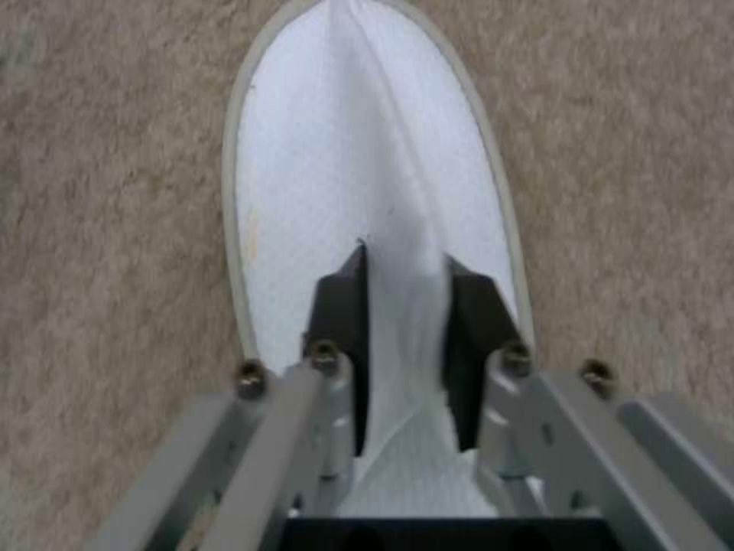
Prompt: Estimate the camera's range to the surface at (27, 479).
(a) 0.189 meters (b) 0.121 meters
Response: (b) 0.121 meters

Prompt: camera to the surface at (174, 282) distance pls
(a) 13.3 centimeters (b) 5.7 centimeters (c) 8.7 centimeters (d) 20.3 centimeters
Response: (a) 13.3 centimeters

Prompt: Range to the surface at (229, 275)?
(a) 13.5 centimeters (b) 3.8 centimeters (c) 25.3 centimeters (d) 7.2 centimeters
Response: (a) 13.5 centimeters

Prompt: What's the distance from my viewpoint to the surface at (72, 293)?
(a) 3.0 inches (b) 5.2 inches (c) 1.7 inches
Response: (b) 5.2 inches

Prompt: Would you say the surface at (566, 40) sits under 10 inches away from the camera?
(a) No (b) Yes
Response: (b) Yes

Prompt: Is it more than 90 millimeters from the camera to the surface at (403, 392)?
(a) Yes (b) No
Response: (a) Yes

